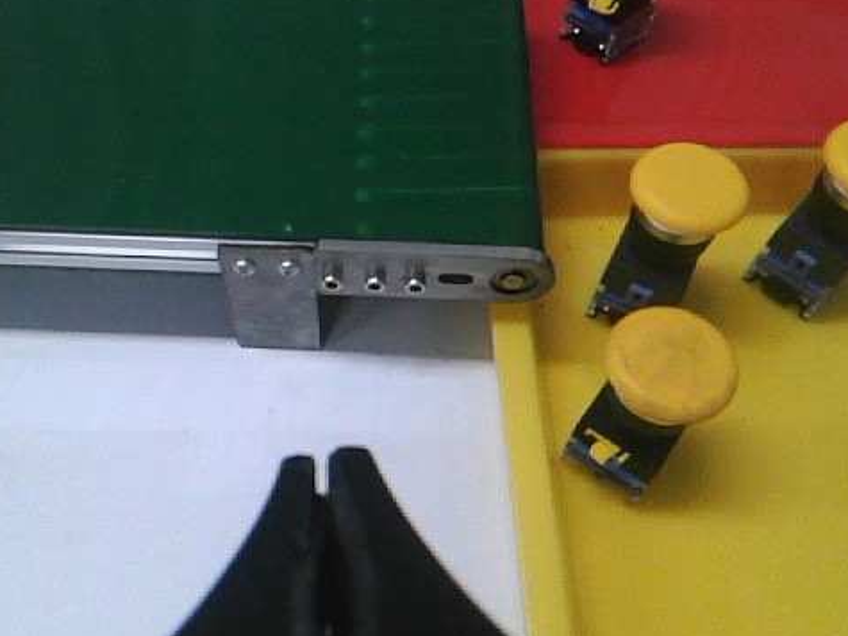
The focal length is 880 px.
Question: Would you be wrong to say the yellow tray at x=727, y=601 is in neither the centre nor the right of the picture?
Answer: yes

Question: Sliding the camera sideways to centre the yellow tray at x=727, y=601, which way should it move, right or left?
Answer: right

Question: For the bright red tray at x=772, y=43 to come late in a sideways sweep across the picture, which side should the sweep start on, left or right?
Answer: left

